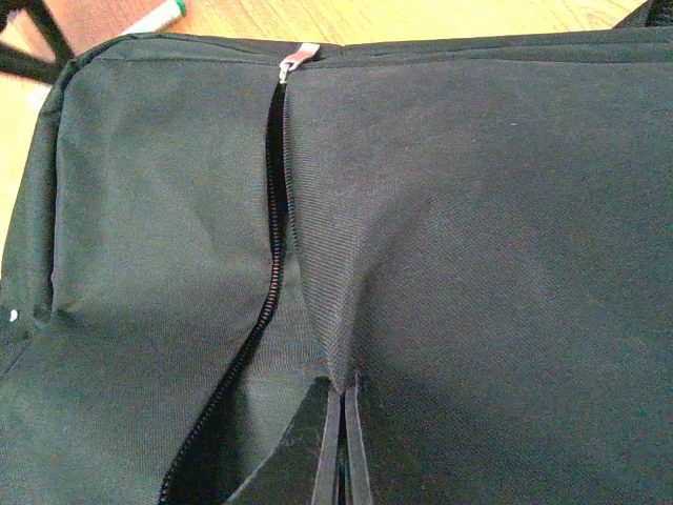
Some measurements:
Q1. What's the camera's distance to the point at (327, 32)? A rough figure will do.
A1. 303mm

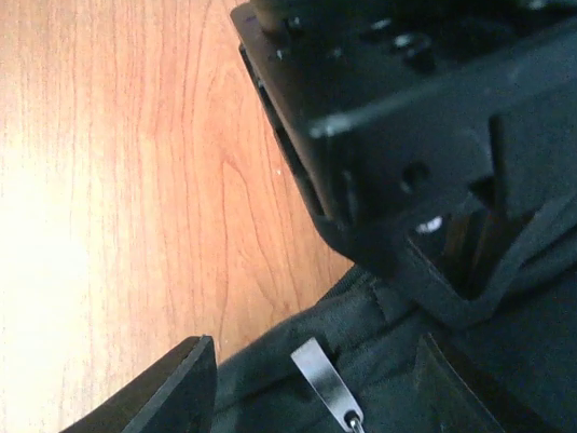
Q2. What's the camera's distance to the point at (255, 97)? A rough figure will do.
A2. 244mm

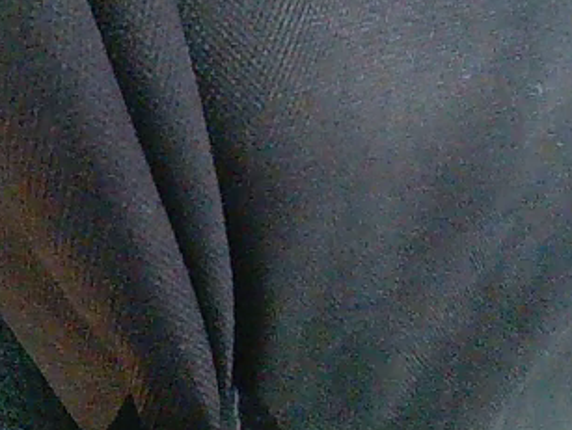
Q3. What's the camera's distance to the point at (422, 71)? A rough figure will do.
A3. 219mm

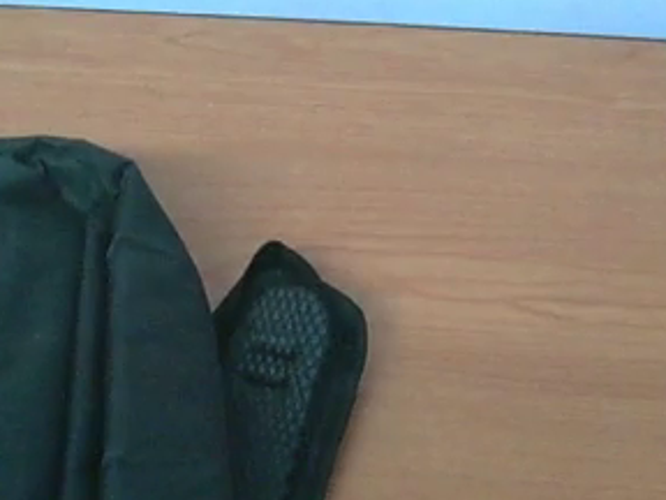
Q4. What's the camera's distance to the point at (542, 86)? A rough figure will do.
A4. 507mm

